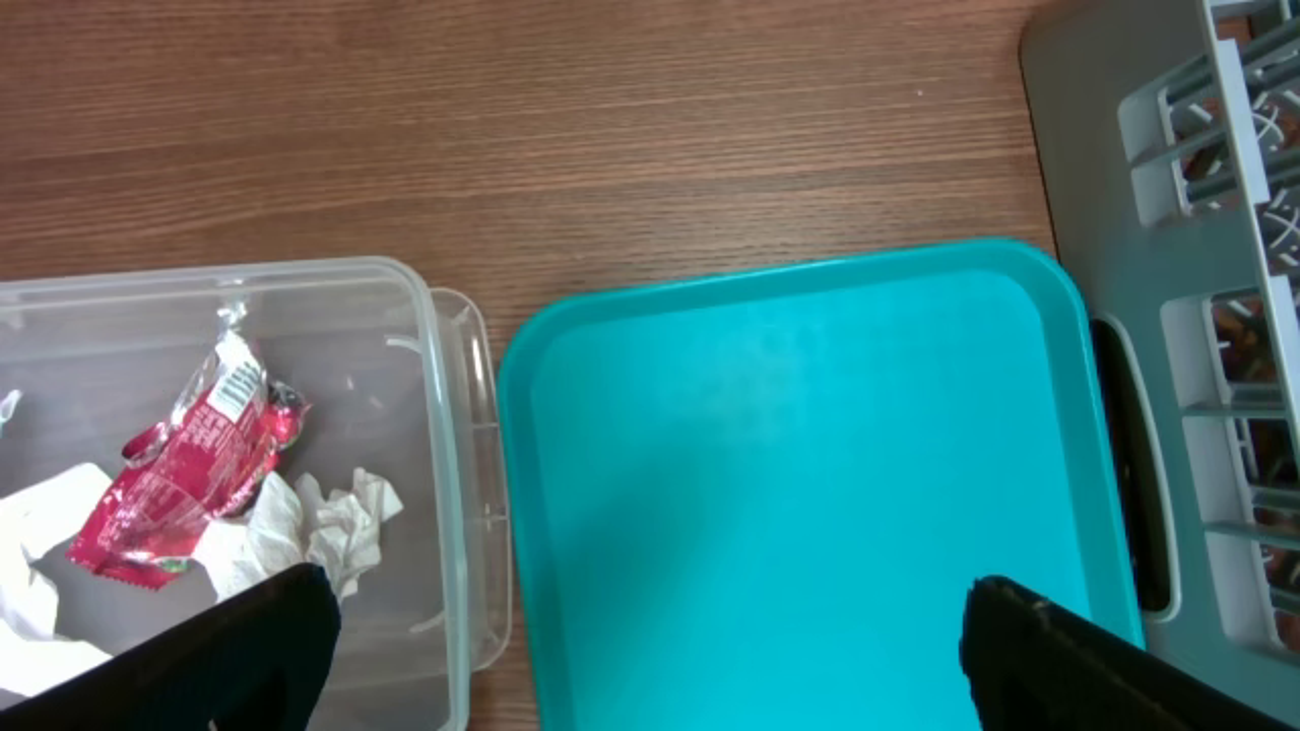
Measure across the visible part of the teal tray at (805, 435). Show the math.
Physical span ≈ 30.3 cm
Endpoints: (516, 549), (1109, 464)
Span in the image = √((1109 - 516)² + (549 - 464)²) = 599 px
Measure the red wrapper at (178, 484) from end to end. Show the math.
Physical span ≈ 11.8 cm
Endpoints: (99, 574), (266, 386)
Span in the image = √((266 - 99)² + (574 - 386)²) = 251 px
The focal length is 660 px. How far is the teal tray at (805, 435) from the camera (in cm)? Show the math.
Distance = focal length · physical span / span in the image = 660 · 30.3 / 599 = 33.4 cm
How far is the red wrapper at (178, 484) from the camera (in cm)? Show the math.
Distance = focal length · physical span / span in the image = 660 · 11.8 / 251 = 31.0 cm
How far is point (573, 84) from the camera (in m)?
0.35
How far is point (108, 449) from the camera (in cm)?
32.4
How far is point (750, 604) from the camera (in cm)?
33.7
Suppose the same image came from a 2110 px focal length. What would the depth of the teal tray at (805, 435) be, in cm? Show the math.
Distance = focal length · physical span / span in the image = 2110 · 30.3 / 599 = 106.7 cm
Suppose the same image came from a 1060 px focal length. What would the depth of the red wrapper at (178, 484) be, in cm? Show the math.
Distance = focal length · physical span / span in the image = 1060 · 11.8 / 251 = 49.8 cm
